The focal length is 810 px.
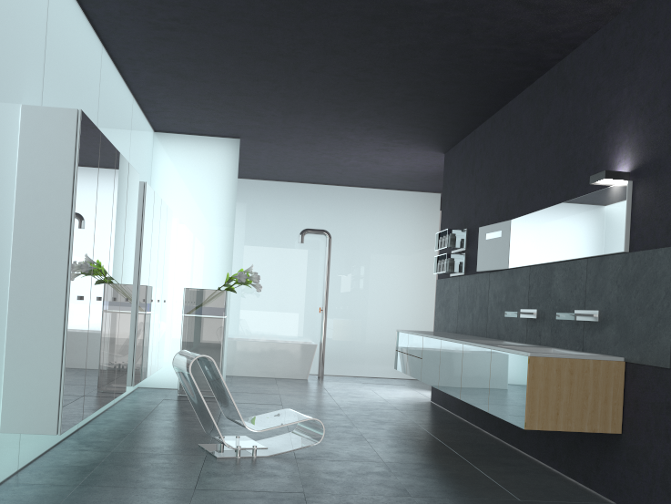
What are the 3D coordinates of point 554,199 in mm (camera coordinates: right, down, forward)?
(2059, -495, 7621)

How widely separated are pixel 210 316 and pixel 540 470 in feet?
18.2

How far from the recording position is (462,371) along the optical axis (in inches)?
299

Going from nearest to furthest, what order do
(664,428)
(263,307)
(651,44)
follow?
(664,428) < (651,44) < (263,307)

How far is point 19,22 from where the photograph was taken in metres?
5.43

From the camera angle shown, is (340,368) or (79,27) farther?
(340,368)

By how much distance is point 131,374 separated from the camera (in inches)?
341

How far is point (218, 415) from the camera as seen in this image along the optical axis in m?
9.40

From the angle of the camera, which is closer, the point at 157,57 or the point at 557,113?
the point at 557,113

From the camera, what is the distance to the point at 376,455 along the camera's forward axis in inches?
288

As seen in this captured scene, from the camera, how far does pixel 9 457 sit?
5.63m

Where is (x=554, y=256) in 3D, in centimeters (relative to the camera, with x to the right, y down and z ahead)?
(201, 4, 740)

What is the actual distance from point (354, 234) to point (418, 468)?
9.55 meters

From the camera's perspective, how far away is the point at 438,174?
14275 mm

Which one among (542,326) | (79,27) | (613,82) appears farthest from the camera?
(542,326)

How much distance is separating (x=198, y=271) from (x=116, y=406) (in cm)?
292

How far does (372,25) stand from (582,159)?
2.15 meters

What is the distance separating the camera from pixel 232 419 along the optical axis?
7.15 metres

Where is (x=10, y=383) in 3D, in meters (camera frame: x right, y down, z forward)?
(-2.18, 0.88, 5.41)

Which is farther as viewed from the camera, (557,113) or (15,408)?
(557,113)

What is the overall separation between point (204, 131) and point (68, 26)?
5.17 m

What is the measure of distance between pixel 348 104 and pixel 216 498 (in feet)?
18.7

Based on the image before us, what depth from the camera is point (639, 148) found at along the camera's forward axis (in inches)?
234
